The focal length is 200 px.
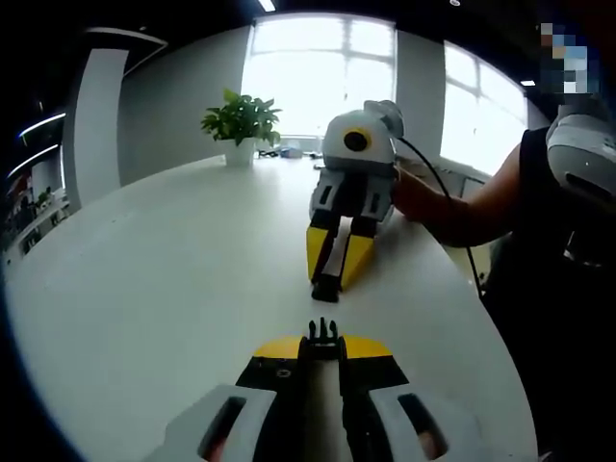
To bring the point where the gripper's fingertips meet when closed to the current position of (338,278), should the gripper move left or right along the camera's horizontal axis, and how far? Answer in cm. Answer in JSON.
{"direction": "right", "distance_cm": 2.3}

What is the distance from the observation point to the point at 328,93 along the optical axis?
72.38 inches

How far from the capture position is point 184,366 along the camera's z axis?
95 mm

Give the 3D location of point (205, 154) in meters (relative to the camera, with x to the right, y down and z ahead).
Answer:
(-1.390, -1.078, 2.107)

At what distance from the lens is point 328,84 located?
70.02 inches

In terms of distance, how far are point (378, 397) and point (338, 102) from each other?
243.6cm

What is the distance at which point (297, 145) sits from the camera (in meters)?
1.175

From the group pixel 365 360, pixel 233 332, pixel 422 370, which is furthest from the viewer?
pixel 233 332

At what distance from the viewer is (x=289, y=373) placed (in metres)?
0.068

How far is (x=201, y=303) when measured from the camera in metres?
0.149

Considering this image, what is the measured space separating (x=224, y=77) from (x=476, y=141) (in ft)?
10.512

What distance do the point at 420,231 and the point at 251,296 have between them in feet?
0.906

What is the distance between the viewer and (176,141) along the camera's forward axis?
1.987 m

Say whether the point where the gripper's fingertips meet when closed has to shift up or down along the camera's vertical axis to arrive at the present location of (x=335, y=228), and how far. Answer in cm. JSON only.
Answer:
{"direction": "up", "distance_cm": 6.3}

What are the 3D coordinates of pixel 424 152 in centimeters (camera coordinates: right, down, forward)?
(123.7, -100.4, 192.6)

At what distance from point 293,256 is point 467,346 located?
0.650ft

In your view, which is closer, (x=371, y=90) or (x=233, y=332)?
(x=233, y=332)

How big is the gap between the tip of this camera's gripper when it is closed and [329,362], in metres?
0.032

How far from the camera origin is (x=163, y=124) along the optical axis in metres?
1.844

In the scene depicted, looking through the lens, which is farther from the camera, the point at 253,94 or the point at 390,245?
the point at 253,94

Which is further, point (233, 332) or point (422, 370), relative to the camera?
point (233, 332)

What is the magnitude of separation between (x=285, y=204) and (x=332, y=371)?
1.020 feet

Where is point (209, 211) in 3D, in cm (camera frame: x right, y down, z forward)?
(-19.4, -5.3, 32.9)

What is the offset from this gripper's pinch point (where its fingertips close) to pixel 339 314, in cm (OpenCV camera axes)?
(2.1, 0.9, 3.1)

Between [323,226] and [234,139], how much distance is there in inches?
30.10

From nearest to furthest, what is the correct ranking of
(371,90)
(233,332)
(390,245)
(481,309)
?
(233,332)
(481,309)
(390,245)
(371,90)

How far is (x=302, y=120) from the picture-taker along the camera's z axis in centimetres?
201.3
